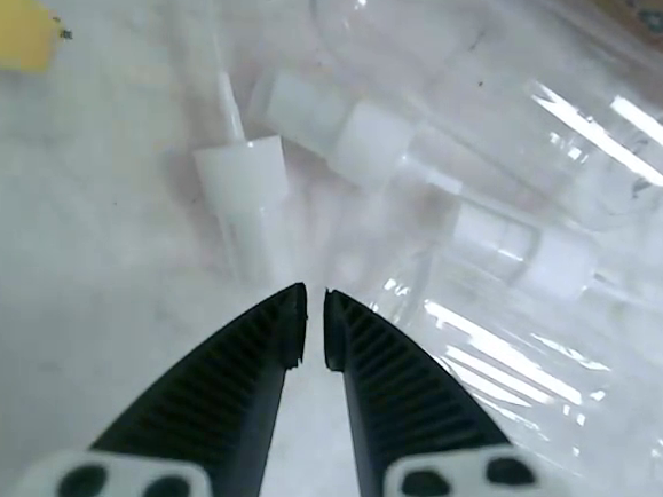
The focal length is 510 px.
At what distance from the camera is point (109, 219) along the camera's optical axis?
6.17 inches

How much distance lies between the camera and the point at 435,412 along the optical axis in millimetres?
92

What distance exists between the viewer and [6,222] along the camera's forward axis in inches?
6.08

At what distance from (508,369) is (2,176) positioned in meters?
0.172

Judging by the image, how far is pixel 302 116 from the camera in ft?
0.495

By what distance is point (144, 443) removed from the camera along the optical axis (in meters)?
0.085

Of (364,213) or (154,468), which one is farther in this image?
(364,213)

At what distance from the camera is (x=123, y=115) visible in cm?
15.2

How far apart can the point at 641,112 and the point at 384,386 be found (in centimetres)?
13.8

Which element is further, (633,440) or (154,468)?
(633,440)

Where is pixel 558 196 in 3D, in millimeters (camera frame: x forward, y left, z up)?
(171, -76, 17)

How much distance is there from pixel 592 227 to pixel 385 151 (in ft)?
0.262

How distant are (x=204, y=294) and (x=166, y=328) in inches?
0.63

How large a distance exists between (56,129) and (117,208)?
2.8 centimetres

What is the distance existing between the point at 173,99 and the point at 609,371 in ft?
0.571

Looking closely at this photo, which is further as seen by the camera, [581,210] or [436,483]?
[581,210]

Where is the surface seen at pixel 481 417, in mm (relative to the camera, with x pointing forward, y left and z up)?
(90, -26, -30)

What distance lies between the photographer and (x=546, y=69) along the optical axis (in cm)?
16.4

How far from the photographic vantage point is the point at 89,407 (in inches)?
6.64

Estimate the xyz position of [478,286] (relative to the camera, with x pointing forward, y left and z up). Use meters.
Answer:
(0.172, -0.049, -0.013)

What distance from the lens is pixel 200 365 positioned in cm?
10.5
